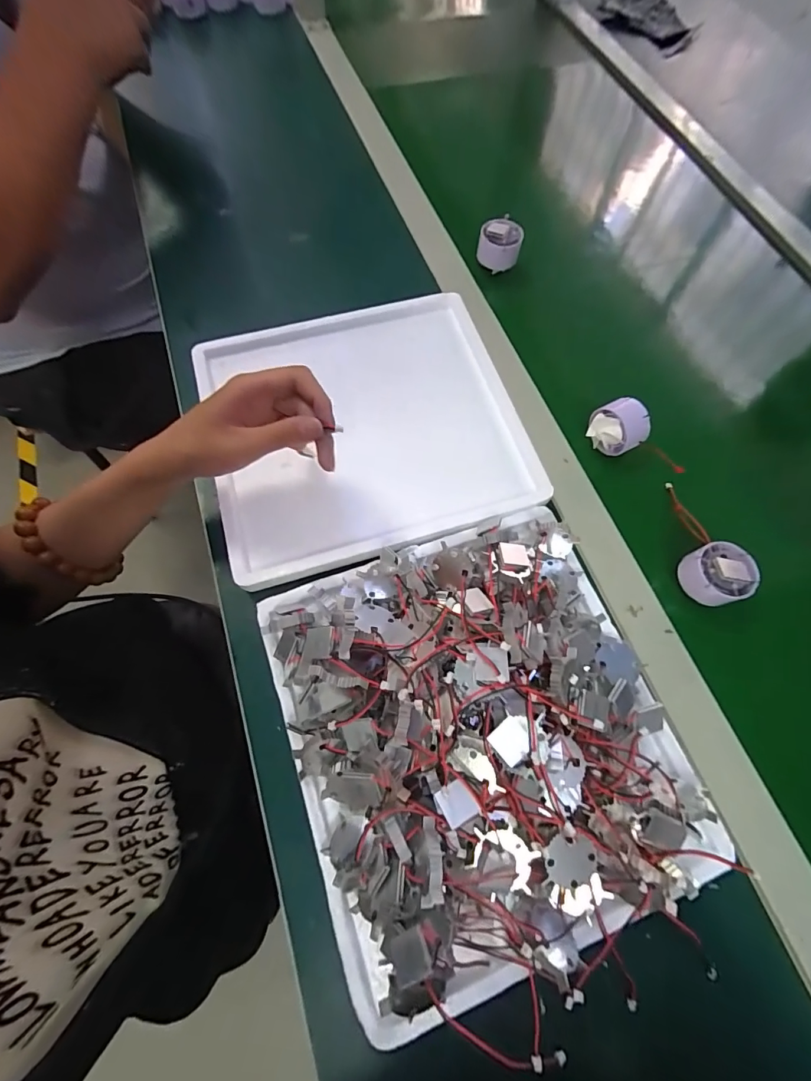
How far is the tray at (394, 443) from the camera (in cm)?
40.4
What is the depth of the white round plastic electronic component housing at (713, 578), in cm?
34.5
